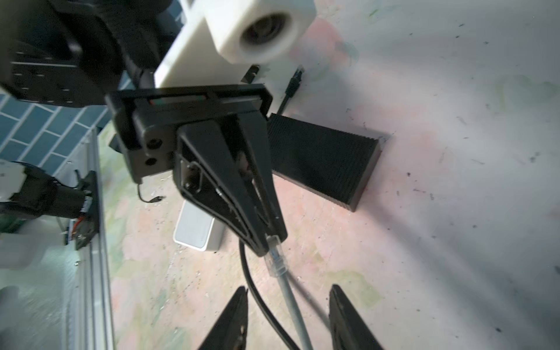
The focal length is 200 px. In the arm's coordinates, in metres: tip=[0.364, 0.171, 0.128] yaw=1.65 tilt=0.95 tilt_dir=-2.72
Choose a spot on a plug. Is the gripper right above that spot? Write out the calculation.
Plug: at (277, 260)
Going straight down, the gripper lands at: (334, 284)
Error right in the image ≈ -0.007 m
Error up in the image ≈ 0.016 m
Image right, in the arm's axes = (cos(yaw), sin(yaw)) = (cos(1.65), sin(1.65)) = (-0.079, 0.997)
Image up, in the arm's axes = (-sin(yaw), cos(yaw)) = (-0.997, -0.079)
Move = error right × image right + error up × image up = -0.007 × (-0.079, 0.997) + 0.016 × (-0.997, -0.079) = (-0.015, -0.008) m
Goal = tip + move = (0.364, 0.171) + (-0.015, -0.008) = (0.349, 0.163) m
Length of the move = √((-0.015)² + (-0.008)²) = 0.017 m
Lined up (within 0.02 m)? 0.017 < 0.02, so yes
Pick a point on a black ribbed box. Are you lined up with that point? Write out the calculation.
Black ribbed box: at (321, 161)
Going straight down, the gripper lands at: (334, 284)
Error right in the image ≈ 0.006 m (as if seen from straight overhead; perspective puts the point's pixel left of the landing spot)
Error up in the image ≈ 0.111 m
Image right, in the arm's axes = (cos(yaw), sin(yaw)) = (cos(1.65), sin(1.65)) = (-0.079, 0.997)
Image up, in the arm's axes = (-sin(yaw), cos(yaw)) = (-0.997, -0.079)
Move = error right × image right + error up × image up = 0.006 × (-0.079, 0.997) + 0.111 × (-0.997, -0.079) = (-0.111, -0.003) m
Goal = tip + move = (0.364, 0.171) + (-0.111, -0.003) = (0.253, 0.168) m
Length of the move = √((-0.111)² + (-0.003)²) = 0.111 m
Lined up (within 0.02 m)? 0.111 ≥ 0.02, so no
